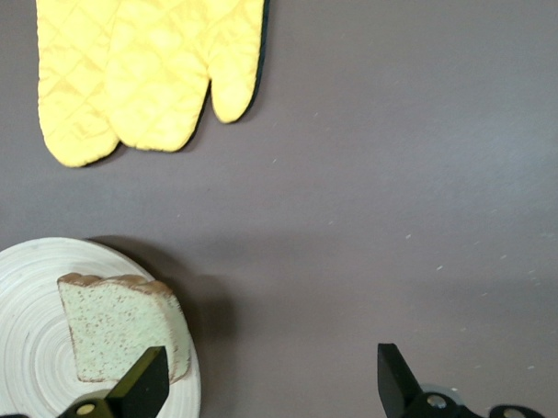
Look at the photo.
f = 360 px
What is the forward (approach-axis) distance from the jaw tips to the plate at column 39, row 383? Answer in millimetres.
224
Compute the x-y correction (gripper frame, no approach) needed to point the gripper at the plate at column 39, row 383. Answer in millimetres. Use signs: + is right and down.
-279, 151
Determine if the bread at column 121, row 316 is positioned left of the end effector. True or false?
true
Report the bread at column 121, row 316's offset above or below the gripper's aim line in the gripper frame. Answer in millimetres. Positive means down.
49
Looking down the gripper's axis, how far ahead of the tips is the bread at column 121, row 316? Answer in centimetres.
17
